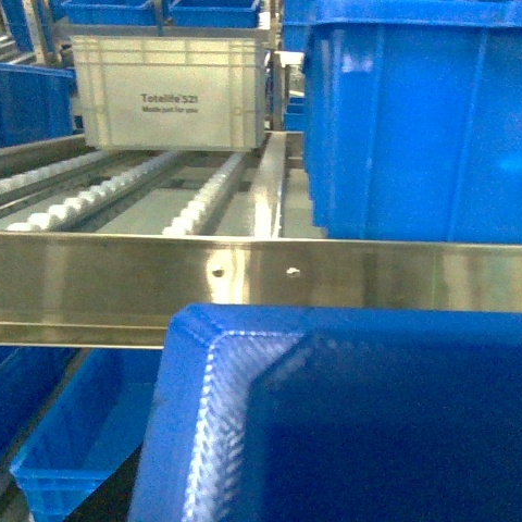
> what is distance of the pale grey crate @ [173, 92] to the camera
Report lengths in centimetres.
about 90.0 centimetres
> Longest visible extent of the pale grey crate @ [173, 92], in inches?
about 14.8 inches
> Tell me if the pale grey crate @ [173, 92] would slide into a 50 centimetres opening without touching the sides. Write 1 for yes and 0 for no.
1
